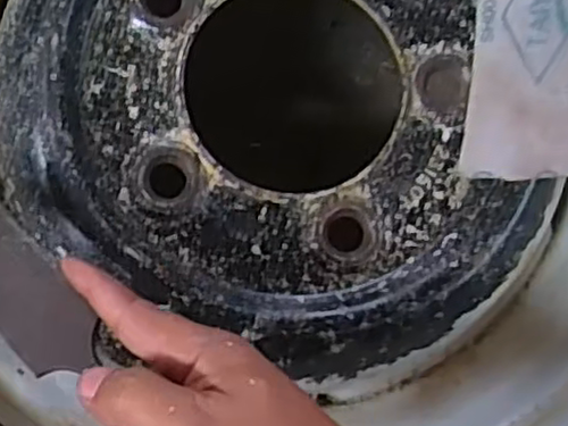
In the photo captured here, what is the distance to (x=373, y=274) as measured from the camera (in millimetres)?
412

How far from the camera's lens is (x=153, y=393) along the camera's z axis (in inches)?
11.16

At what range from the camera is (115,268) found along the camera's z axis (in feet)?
1.235

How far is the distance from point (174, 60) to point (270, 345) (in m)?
0.157

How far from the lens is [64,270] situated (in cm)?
32.7

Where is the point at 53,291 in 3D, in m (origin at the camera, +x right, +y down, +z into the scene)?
(-0.099, 0.034, 0.328)

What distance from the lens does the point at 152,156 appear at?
404mm

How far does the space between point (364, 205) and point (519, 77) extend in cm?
10.4

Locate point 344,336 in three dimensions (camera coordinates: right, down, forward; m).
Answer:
(0.029, 0.062, 0.390)

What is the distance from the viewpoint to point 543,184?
421 mm

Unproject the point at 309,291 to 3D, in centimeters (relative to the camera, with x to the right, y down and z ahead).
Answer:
(1.2, 4.1, 40.6)

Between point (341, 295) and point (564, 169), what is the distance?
0.122 meters

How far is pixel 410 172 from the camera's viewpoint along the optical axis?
424mm

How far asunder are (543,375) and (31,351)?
0.258 meters

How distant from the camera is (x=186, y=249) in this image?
1.312 feet

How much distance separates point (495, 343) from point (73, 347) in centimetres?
23.6

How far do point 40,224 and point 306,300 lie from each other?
140mm

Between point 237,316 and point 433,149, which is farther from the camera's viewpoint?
point 433,149

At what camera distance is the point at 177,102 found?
40.9cm
